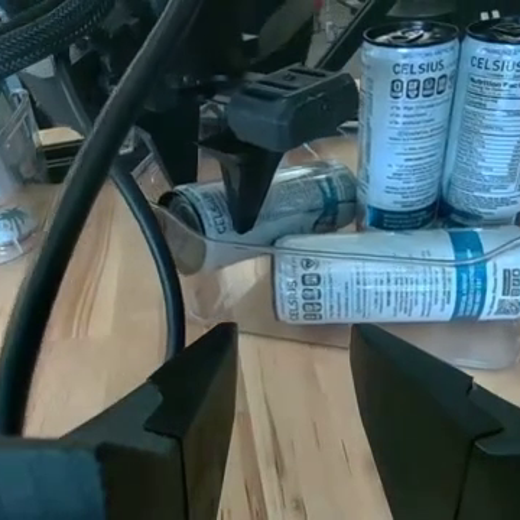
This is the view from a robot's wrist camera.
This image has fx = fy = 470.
How should I move, left or right, to get my gripper in line with the blue-labelled can seen at (408, 279)?
Answer: Pretty sure it's right.
Would the gripper still be short of the blue-labelled can seen at (408, 279) after advancing 3 in in the direction it points? (yes/no)
Answer: Yes.
